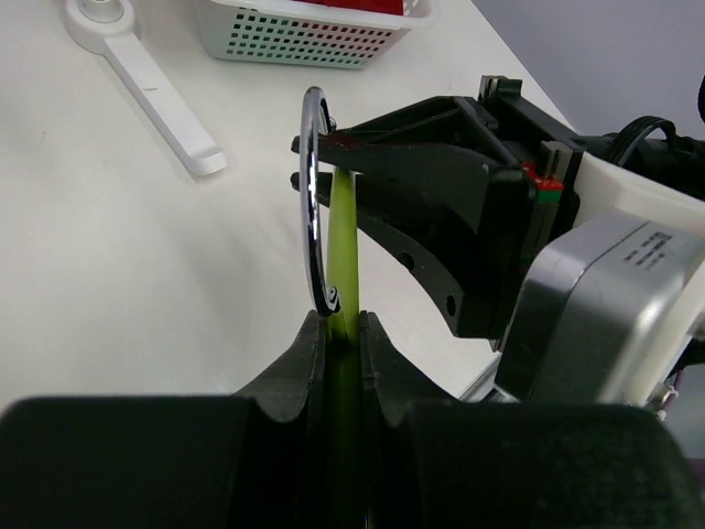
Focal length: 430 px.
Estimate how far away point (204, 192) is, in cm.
38.8
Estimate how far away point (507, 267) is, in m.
0.14
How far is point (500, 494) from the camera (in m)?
0.03
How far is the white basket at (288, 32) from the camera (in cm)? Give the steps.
True size ~ 20.4 cm
Edges: (202, 34), (403, 34)
Apparent size = 403 - 202 = 201 px
Depth = focal length * true size / apparent size = 430 * 20.4 / 201 = 43.6 cm
